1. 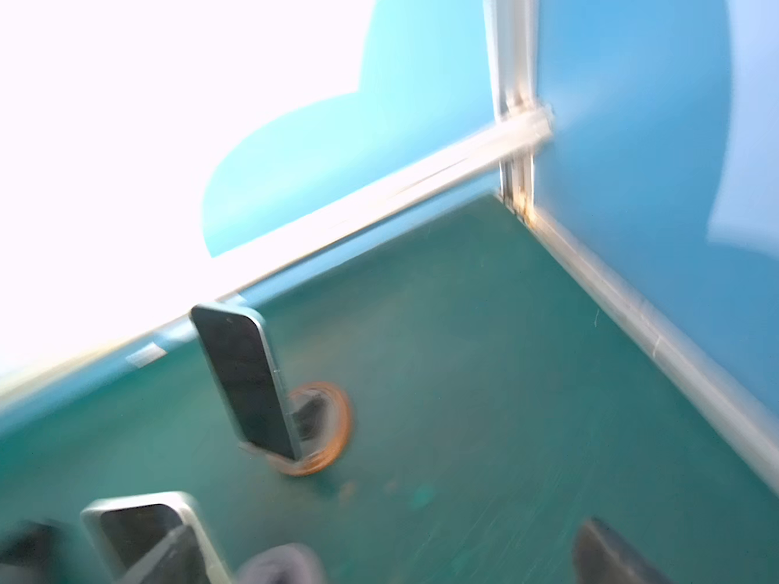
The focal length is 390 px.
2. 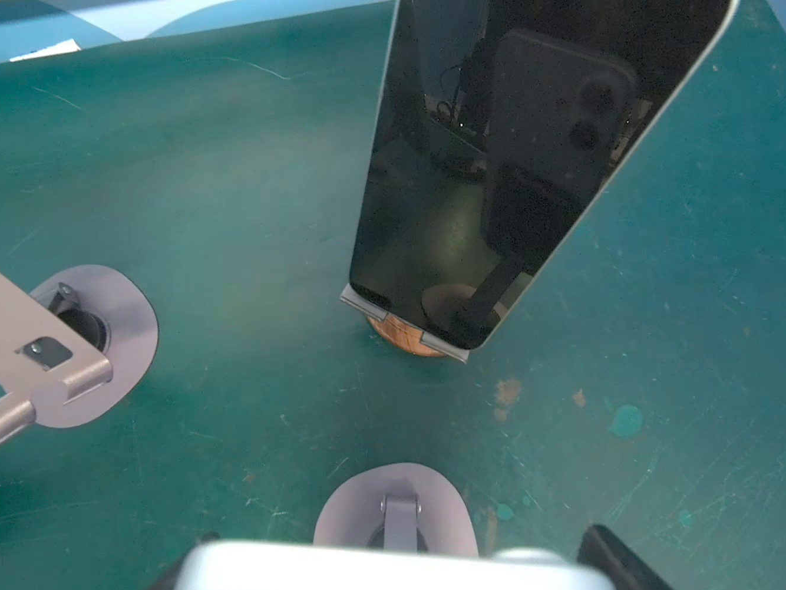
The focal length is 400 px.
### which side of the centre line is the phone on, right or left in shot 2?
right

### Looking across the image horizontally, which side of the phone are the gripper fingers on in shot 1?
right

